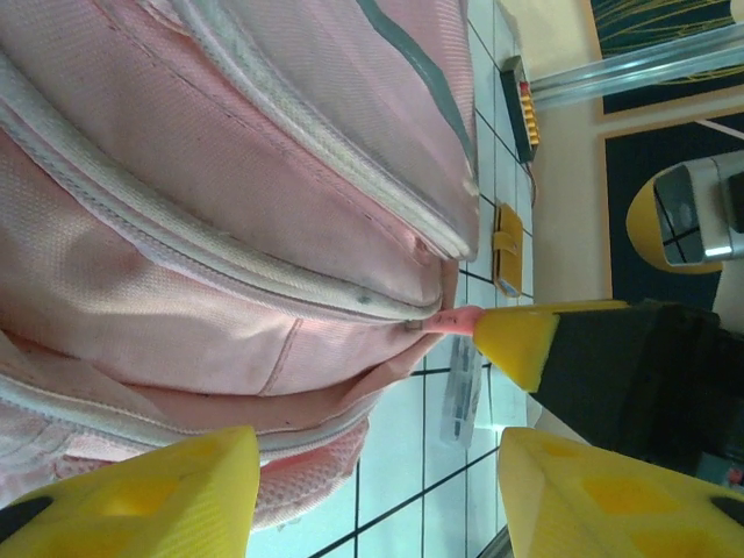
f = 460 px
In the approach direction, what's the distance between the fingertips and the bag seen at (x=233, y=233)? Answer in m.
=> About 0.028 m.
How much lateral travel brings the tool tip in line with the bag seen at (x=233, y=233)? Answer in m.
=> Left 0.032 m.
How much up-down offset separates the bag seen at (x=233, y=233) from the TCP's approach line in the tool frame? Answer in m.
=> Up 0.036 m.
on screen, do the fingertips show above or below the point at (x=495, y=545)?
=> Above.
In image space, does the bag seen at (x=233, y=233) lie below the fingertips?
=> No.
